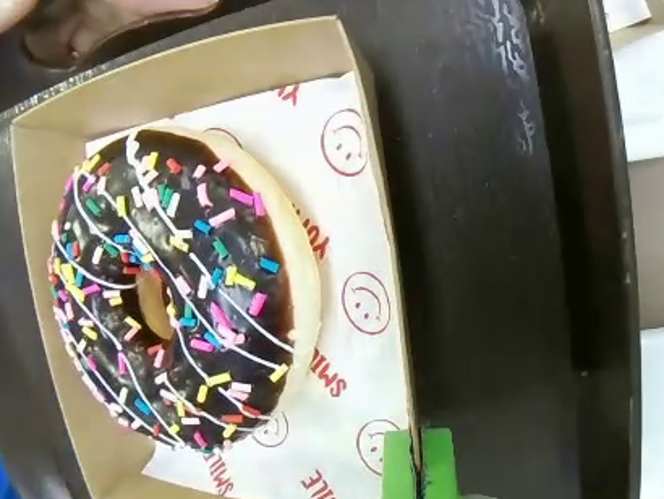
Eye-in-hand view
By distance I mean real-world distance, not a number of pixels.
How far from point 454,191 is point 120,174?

Somewhere around 88 mm.

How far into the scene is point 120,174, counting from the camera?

Point 120,174 sits about 150 mm away.

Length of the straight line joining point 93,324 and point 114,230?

The distance is about 31 mm.

